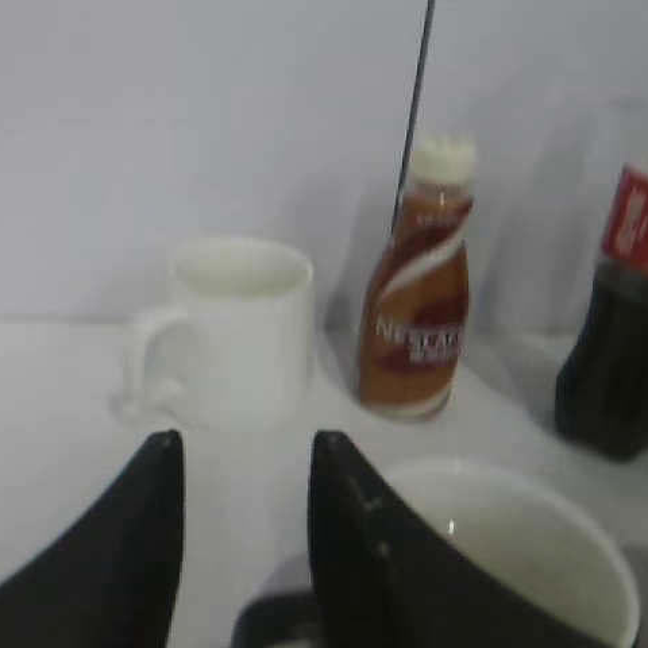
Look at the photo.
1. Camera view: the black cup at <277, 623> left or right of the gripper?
To bring the tool in line with the black cup at <277, 623>, nudge it right.
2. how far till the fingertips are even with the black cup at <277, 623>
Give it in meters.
The axial distance from the jaws to the black cup at <277, 623> is 0.046 meters.
